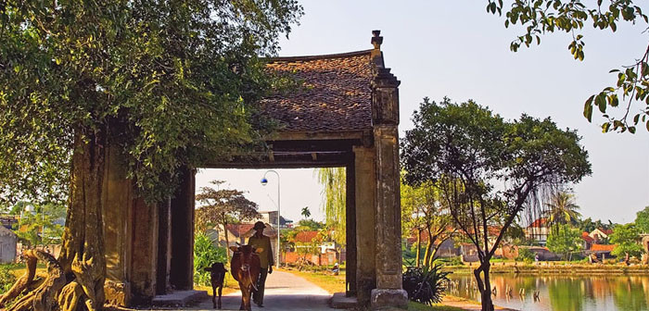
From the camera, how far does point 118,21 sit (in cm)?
652

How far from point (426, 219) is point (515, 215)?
1017 centimetres

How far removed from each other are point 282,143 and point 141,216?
9.52ft

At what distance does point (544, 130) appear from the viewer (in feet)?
44.0

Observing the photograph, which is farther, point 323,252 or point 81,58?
point 323,252

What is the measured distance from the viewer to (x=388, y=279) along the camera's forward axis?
10.1 metres

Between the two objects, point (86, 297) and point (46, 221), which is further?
point (46, 221)

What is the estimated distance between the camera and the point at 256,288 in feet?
33.2

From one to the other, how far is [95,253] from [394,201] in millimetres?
4564

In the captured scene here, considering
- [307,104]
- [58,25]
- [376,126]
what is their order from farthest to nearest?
[307,104], [376,126], [58,25]

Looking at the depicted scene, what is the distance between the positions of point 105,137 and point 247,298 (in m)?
3.20

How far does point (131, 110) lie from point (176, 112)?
28.1 inches

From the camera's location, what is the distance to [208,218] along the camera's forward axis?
100 ft

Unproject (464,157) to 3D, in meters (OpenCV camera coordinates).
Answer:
(2.97, 0.05, 13.47)

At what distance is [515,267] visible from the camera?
48.8m

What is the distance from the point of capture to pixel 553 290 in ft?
105

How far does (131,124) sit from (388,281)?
4600mm

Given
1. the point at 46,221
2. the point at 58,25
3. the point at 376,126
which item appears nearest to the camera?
the point at 58,25

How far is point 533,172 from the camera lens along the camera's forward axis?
44.2 ft

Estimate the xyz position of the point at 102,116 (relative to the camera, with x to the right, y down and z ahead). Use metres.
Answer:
(-2.85, -0.51, 8.18)

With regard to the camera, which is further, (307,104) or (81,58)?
(307,104)

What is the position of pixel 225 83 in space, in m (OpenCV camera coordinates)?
(-1.40, -1.02, 9.03)

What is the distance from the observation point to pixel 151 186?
29.1 ft
